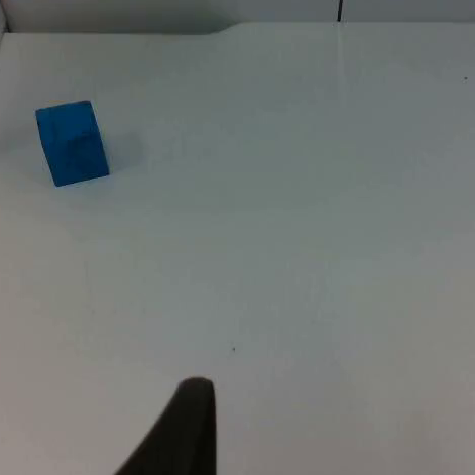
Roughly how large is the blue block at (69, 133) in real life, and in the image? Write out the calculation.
Physical size ~ 6.8 cm
Opposite edges: (62, 104), (81, 181)
Size in the image = sqrt((81 - 62)**2 + (181 - 104)**2) = 79 px
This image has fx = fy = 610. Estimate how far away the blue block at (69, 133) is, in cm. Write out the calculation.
Depth = focal length * physical size / size in the image = 610 * 6.8 / 79 = 52.5 cm
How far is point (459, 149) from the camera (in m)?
0.576
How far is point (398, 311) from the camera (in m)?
0.461
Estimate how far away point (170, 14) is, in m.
0.718
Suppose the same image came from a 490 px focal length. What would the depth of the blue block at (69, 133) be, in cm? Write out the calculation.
Depth = focal length * physical size / size in the image = 490 * 6.8 / 79 = 42.2 cm
